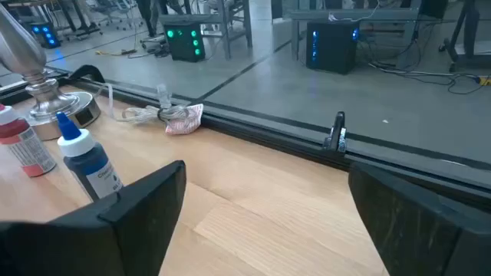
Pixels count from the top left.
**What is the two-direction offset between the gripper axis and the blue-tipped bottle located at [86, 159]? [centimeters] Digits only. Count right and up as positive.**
-16.2, -4.5

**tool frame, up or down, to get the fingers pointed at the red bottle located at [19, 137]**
down

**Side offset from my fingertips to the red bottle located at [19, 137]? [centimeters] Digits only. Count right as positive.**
-30.3

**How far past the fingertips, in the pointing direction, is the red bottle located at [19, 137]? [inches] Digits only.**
7.9

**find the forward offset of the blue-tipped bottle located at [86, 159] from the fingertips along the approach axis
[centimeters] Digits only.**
11.5

